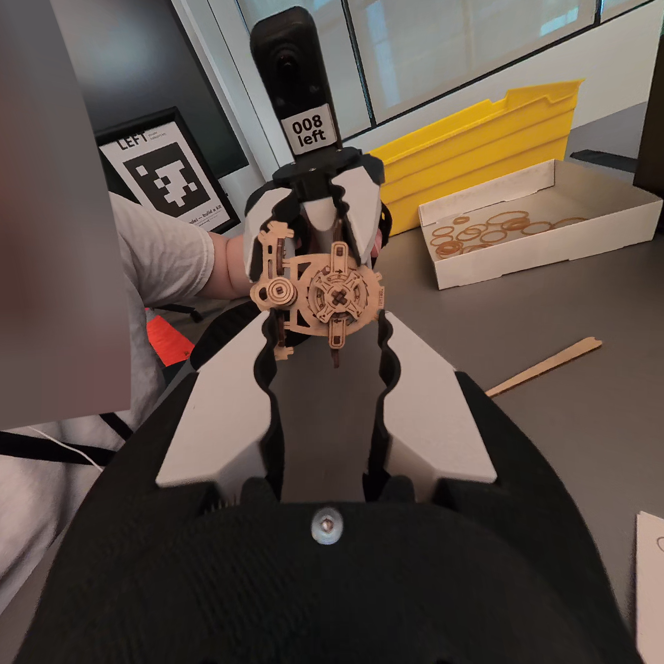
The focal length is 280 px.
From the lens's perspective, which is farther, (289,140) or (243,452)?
(289,140)

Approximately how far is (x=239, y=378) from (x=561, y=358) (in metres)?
0.199

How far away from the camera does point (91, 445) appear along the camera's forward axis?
27.0 cm

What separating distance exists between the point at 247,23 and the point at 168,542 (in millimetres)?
3194

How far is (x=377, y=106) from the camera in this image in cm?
226.2

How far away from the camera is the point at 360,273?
14.5cm

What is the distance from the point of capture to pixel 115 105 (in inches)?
40.23

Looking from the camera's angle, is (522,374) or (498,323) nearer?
(522,374)

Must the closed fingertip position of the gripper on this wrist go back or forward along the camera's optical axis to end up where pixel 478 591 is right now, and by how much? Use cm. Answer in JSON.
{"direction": "back", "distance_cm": 11.0}

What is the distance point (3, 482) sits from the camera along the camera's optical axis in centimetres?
21.1

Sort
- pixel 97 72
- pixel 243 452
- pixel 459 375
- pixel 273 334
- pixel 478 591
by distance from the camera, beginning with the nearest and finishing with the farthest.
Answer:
pixel 478 591
pixel 243 452
pixel 459 375
pixel 273 334
pixel 97 72

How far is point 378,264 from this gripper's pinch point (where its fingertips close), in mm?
259

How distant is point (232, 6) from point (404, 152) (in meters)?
2.590

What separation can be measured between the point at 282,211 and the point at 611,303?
0.794ft

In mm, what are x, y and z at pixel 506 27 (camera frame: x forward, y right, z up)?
(1918, 1201, 2096)

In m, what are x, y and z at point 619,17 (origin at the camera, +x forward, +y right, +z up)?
(1.785, 1.845, 2.015)

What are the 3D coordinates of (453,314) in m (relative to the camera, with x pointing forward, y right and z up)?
(0.253, 0.111, 0.016)

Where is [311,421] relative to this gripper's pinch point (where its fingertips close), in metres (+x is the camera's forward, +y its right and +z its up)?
(0.068, -0.015, -0.084)

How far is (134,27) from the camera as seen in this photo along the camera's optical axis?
3.134ft

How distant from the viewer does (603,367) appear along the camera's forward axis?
0.168m

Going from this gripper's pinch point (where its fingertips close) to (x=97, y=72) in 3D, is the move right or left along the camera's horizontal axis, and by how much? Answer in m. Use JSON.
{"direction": "left", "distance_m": 0.818}

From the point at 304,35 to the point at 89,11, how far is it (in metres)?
1.368

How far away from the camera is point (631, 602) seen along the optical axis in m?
0.101

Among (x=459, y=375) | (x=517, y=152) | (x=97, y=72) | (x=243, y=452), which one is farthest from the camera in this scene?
(x=97, y=72)

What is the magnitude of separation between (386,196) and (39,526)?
50.3cm

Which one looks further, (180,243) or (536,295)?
(180,243)

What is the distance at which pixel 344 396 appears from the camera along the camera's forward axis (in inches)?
8.98
